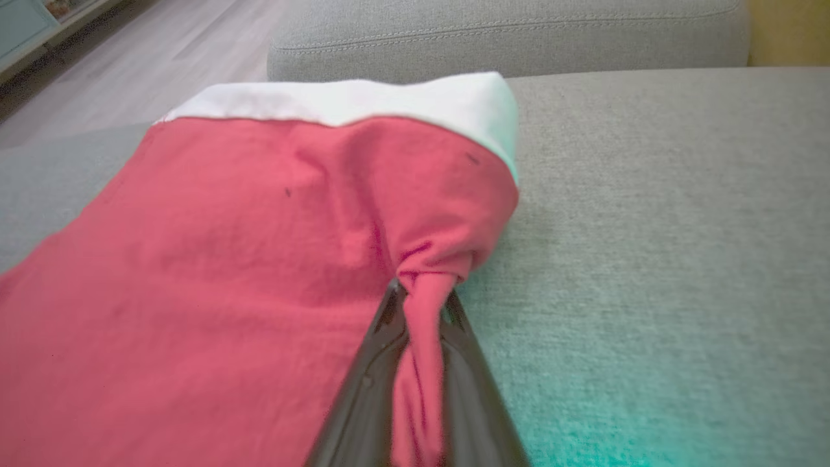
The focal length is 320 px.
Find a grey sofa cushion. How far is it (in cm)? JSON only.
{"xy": [396, 41], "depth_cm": 33.9}
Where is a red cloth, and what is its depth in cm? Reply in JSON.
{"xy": [231, 189], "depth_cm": 11.0}
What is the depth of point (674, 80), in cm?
16.9
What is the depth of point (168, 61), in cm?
130.2
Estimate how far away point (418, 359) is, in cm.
7.2
